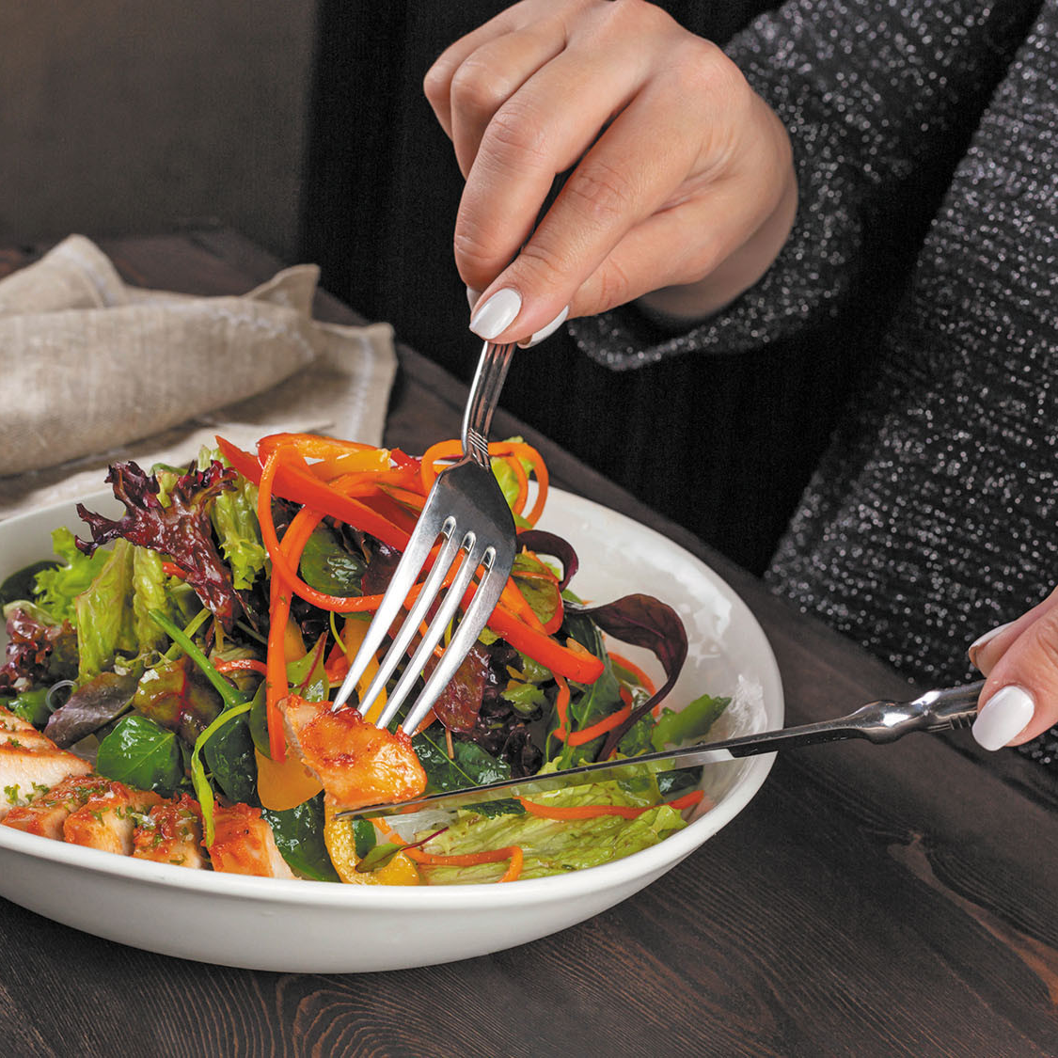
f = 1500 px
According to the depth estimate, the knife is 35.5 cm from the camera.
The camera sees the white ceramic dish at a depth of 31.5 cm.
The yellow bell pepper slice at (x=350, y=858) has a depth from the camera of 36.4 cm.
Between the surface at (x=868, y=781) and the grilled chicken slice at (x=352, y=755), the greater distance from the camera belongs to the surface at (x=868, y=781).
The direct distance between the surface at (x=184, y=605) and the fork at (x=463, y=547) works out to 8.9 cm.
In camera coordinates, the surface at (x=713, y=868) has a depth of 40.7 cm.
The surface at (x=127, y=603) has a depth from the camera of 43.4 cm.
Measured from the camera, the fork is 39.3 cm away.
